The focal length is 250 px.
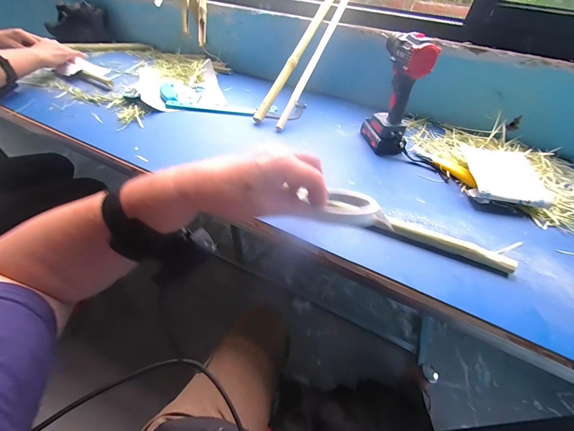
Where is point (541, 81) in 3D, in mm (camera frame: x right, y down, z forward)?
(605, -318, 588)

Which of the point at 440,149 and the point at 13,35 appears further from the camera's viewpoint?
the point at 13,35

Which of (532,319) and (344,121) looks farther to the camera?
(344,121)

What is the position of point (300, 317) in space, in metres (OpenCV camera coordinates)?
(0.064, 0.479, 1.165)

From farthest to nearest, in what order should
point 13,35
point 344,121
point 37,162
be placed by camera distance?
point 37,162
point 13,35
point 344,121

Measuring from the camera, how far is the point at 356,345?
1039 millimetres

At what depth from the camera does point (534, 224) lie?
46.6 cm

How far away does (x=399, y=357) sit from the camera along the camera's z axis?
1.037m

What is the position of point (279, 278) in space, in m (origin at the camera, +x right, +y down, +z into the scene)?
(-0.040, 0.336, 1.318)

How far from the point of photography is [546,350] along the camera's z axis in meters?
0.319

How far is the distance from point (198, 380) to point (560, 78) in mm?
1047

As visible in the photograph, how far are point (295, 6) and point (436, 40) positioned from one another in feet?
1.547

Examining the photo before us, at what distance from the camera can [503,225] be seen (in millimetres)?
458

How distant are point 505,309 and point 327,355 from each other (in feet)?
2.803

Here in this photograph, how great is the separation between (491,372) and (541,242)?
3.380 ft

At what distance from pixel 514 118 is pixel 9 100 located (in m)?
1.346

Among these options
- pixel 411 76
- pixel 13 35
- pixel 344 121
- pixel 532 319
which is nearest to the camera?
pixel 532 319

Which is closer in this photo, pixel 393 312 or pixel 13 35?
pixel 13 35

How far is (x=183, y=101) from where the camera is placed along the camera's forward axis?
0.703 m

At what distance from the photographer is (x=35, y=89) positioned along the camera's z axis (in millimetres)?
705

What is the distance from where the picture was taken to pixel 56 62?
29.54 inches

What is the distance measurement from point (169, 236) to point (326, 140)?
19.21 inches

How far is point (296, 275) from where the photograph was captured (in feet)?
4.325
